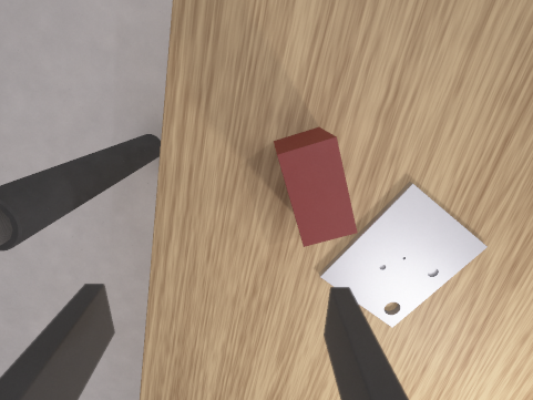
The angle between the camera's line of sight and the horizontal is 70 deg.
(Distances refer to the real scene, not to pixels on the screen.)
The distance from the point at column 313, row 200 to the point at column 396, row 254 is 8.0 inches.
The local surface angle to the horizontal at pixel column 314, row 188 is 0 deg.
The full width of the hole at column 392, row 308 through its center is 1.0 inches.
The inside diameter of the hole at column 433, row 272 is 0.6 inches.
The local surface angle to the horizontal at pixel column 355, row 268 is 0 deg.
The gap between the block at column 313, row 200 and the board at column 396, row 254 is 2.3 inches.
